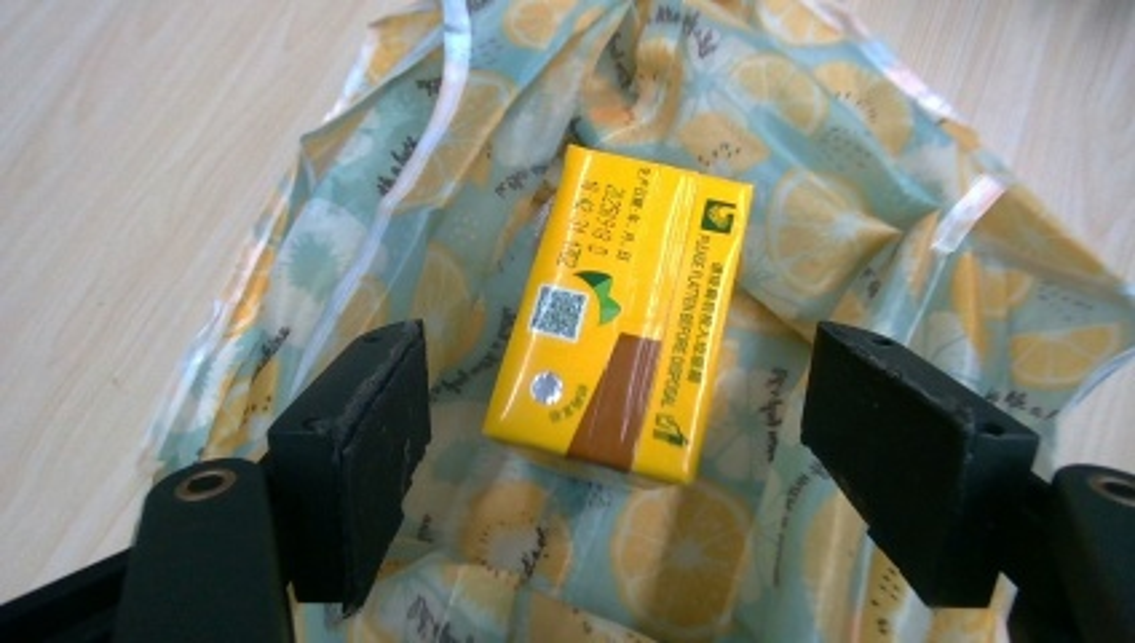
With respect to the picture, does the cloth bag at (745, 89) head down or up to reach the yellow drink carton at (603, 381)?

down

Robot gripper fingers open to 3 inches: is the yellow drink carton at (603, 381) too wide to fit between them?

no

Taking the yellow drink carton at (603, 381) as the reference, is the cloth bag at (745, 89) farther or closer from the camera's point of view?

farther

